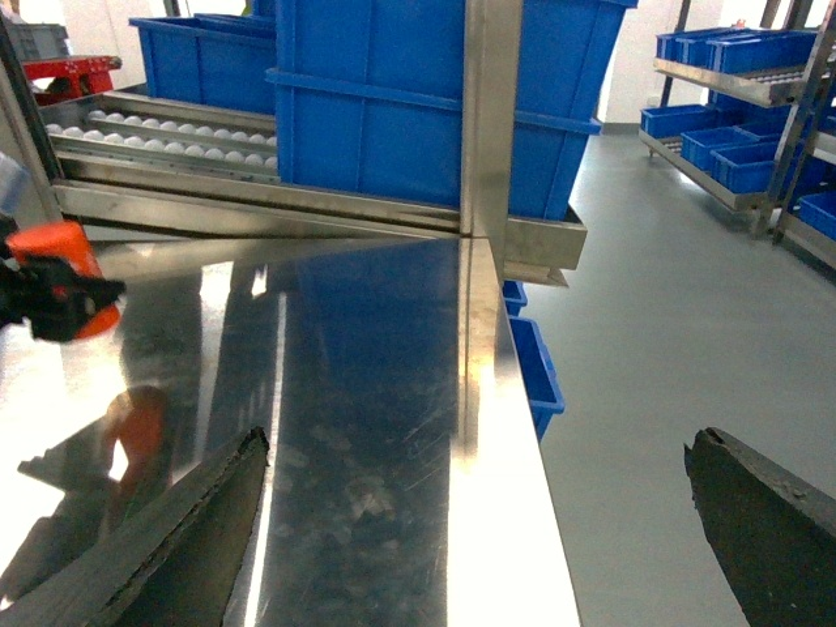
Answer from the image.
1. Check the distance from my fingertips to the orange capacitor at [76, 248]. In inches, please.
about 15.7in
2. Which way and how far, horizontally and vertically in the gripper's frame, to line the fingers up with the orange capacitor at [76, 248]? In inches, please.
left: 10.8in; down: 2.9in
